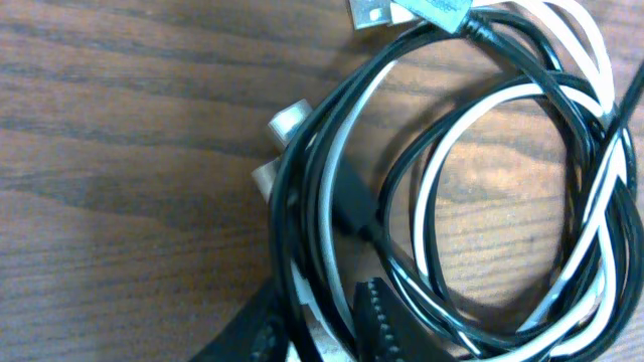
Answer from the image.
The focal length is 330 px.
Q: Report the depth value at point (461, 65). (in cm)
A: 11.5cm
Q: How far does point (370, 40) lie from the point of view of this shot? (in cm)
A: 10.4cm
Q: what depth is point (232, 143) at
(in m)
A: 0.093m
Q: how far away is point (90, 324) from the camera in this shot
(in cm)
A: 8.3cm
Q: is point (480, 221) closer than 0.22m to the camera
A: yep
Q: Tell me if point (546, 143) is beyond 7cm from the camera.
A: yep
